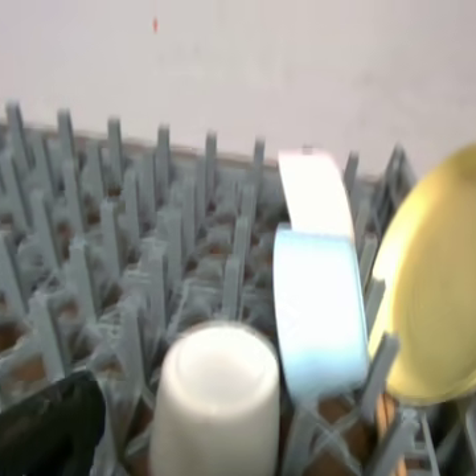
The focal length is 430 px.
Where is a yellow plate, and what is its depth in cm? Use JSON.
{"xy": [470, 249], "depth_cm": 30.0}
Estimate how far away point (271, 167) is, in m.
0.59
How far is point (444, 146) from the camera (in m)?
0.62
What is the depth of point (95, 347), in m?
0.32
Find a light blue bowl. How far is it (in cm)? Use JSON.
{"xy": [321, 336], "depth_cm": 23.3}
